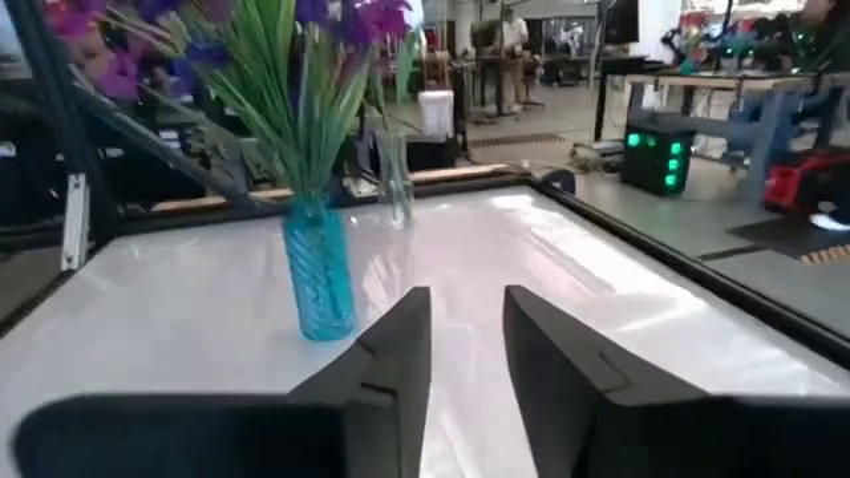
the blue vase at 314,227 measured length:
12.8cm
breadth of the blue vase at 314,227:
5.1cm
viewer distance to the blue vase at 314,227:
37.2cm
